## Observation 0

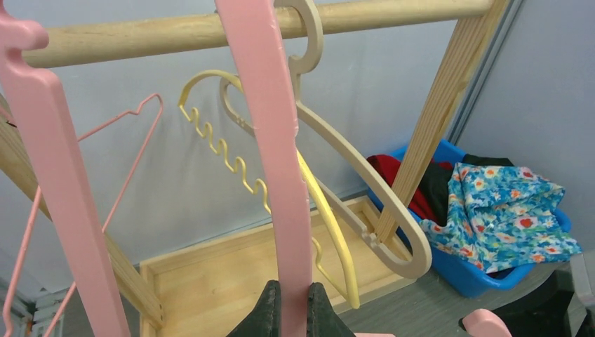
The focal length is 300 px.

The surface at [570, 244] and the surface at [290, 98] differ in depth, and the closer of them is the surface at [290, 98].
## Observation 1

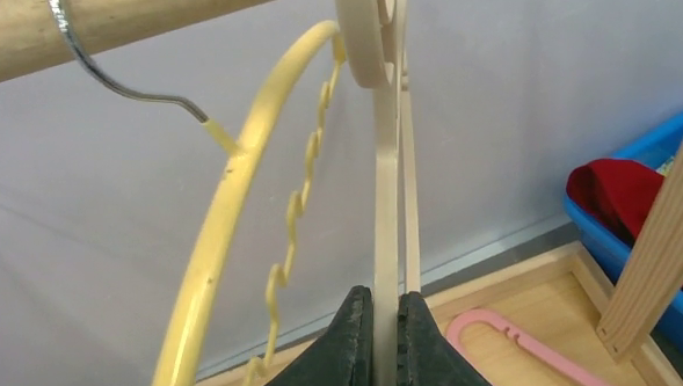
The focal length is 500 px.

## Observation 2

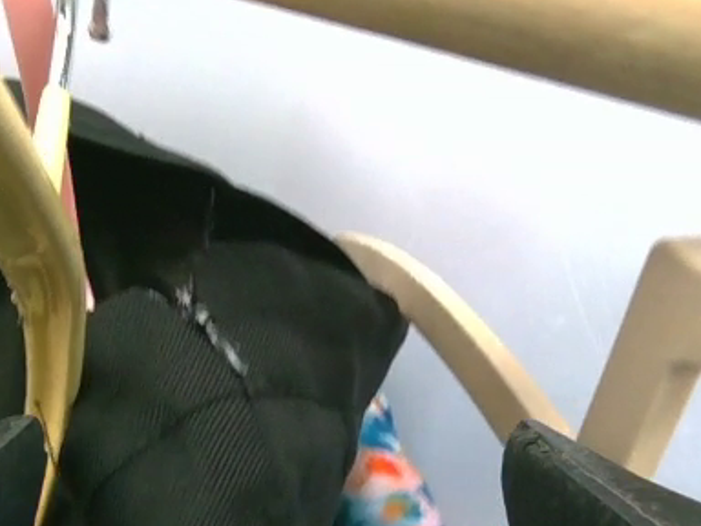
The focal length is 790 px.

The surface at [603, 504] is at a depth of 10.3 cm.
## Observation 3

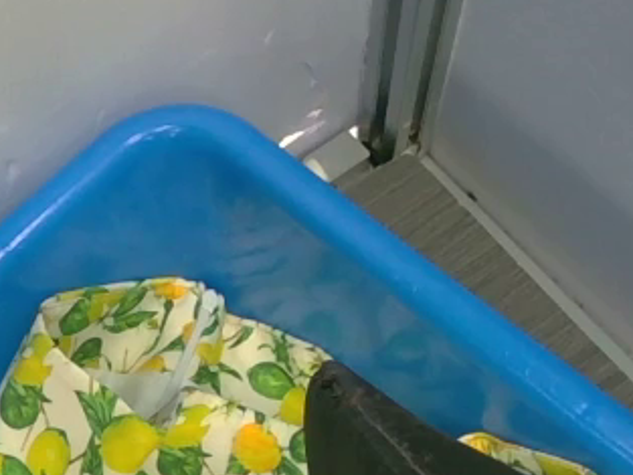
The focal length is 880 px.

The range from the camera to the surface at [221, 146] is 34.4 cm.
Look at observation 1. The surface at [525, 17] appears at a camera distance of 48.3 cm.
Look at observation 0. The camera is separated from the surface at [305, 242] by 9.1 cm.
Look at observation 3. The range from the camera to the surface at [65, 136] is 35.4 cm.
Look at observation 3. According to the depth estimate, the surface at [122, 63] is 34.5 cm from the camera.
